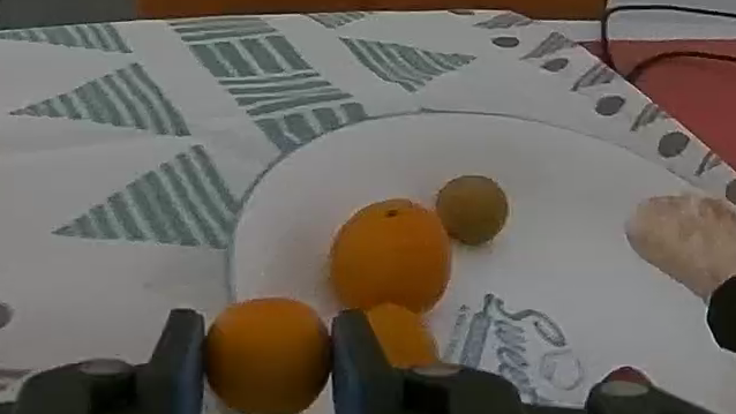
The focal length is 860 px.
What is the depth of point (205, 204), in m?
0.329
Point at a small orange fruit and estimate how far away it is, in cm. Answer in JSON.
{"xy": [269, 355], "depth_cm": 13.3}
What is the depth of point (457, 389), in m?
0.100
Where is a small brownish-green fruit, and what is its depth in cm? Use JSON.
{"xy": [472, 209], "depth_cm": 31.2}
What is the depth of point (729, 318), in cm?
18.2
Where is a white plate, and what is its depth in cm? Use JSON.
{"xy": [571, 165], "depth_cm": 33.2}
